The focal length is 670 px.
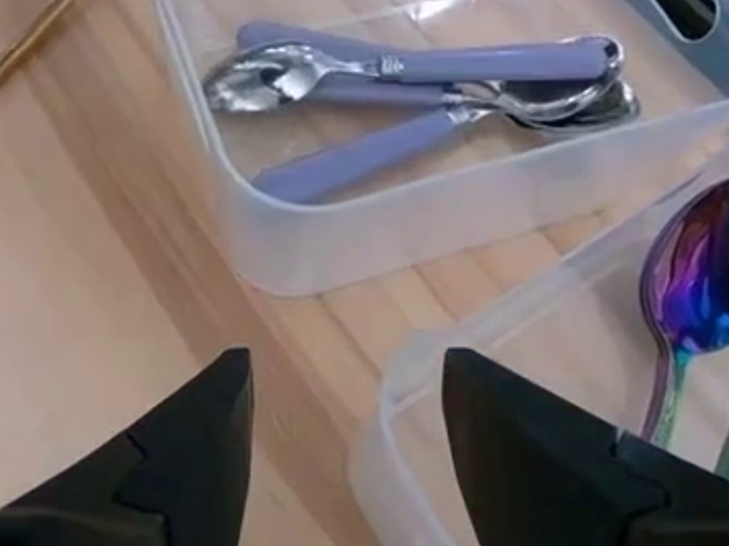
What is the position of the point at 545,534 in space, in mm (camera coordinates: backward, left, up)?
(-78, -20, -30)

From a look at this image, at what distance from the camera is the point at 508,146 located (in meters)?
0.285

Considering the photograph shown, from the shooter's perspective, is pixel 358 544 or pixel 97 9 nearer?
pixel 358 544

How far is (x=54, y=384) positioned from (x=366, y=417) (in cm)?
10.4

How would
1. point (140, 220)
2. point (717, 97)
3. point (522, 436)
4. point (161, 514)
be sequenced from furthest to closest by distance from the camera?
point (717, 97) → point (140, 220) → point (522, 436) → point (161, 514)

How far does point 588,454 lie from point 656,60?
0.994 ft

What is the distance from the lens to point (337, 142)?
0.879 ft

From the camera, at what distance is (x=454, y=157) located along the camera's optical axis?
0.278 m

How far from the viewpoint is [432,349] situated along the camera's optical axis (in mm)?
242

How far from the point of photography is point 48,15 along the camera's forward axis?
26.6cm

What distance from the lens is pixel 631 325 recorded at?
0.862 feet

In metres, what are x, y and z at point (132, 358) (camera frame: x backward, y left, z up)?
(-0.217, 0.078, -0.029)

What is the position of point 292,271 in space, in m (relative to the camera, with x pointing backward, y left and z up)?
(-0.233, 0.026, 0.000)

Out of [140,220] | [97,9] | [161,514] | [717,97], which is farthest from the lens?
[717,97]

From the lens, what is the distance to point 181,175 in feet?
0.818

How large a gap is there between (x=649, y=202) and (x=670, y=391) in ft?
0.270

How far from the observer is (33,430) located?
20.2cm

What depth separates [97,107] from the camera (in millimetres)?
254

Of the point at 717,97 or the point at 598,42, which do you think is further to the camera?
the point at 717,97

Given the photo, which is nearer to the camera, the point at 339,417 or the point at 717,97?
the point at 339,417

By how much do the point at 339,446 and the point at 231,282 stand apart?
6.9 cm

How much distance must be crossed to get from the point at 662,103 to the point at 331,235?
18.1 cm

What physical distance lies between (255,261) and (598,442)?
0.559 ft
